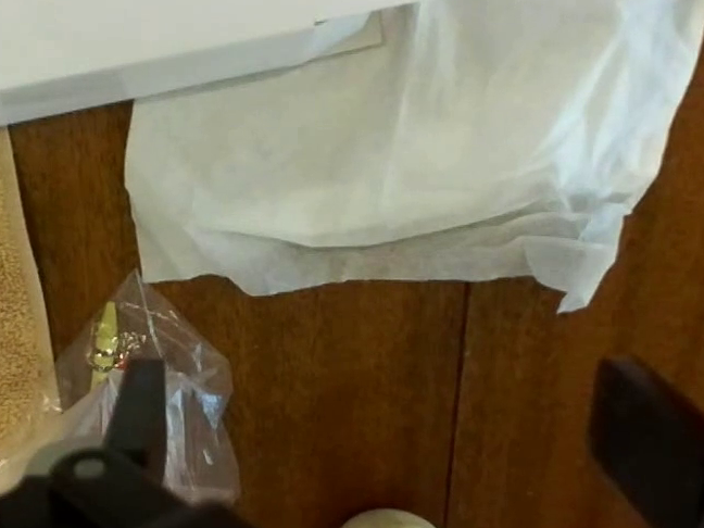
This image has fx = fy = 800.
- camera-nearest of the surface at 278,103 and the surface at 140,474: the surface at 140,474
- measured depth of the surface at 364,140: 28.3 cm
- estimated 3D distance, the surface at 364,140 to the surface at 522,14: 6.5 cm
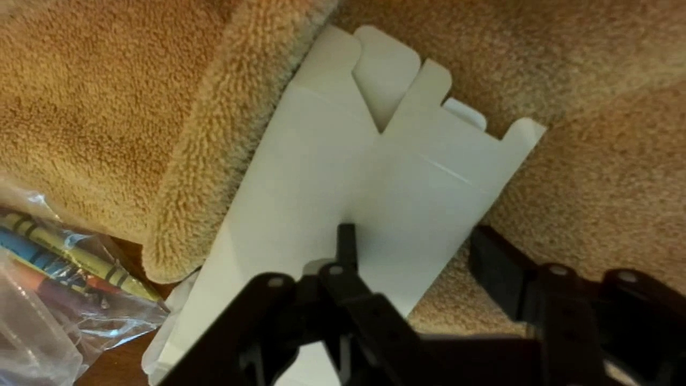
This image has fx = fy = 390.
- camera-nearest of the brown towel near 606,215 and the surface at 3,95: the brown towel near 606,215
- measured depth of the surface at 336,186: 14.9 cm
- estimated 3D distance, the flattened white box near 300,161 to the brown towel near 606,215: 11.8 cm
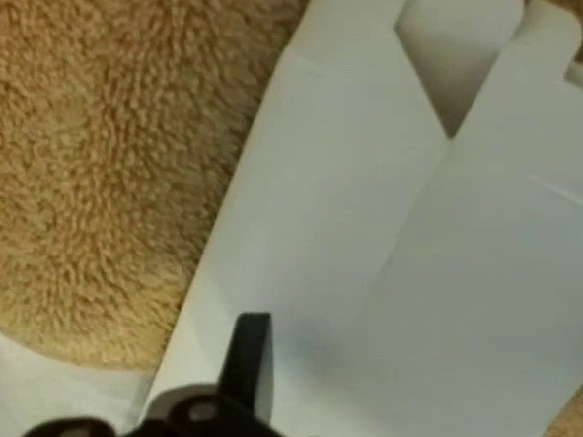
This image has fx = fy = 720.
- camera-nearest of the tan towel near 43,126 and the flattened white carton near 438,273: the flattened white carton
- measured depth of the surface at 11,205: 18.0 cm
- estimated 3D distance, the surface at 83,297 to the tan towel near 43,126: 4.6 cm
